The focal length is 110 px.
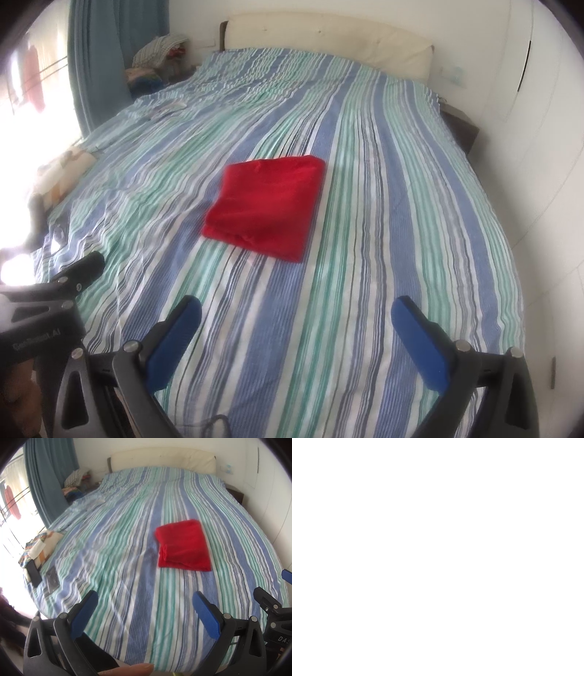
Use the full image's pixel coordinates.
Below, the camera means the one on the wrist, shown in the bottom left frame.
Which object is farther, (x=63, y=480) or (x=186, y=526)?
(x=63, y=480)

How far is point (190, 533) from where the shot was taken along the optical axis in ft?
1.398

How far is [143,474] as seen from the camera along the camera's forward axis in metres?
1.159

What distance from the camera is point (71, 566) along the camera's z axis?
41.7 cm

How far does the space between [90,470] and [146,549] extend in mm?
2237

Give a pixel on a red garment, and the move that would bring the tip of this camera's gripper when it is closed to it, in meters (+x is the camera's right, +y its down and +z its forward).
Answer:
(183, 545), offset (0.139, -0.084, 0.247)

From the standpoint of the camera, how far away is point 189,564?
1.122ft

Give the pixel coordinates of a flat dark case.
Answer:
(53, 578)

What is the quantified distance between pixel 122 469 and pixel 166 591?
180.2 cm

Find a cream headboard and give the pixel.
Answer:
(162,458)

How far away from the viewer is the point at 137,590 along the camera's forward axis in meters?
0.324

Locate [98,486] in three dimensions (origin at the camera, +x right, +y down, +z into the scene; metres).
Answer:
(-0.709, -1.145, 1.384)

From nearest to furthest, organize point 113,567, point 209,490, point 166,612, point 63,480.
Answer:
point 166,612, point 113,567, point 209,490, point 63,480

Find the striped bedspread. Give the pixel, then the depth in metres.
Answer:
(118, 551), 0.431 metres

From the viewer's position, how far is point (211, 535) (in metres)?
0.428

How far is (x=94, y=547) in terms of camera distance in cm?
46.9

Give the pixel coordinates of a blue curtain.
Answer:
(45,478)

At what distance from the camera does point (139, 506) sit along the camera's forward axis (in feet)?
2.189

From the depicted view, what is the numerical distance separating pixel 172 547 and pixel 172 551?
19 millimetres

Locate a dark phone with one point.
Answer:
(34, 573)

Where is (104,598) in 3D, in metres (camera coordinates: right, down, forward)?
(-0.124, 0.121, 0.316)

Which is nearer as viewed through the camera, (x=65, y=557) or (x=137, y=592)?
(x=137, y=592)

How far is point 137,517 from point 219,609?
0.561 m
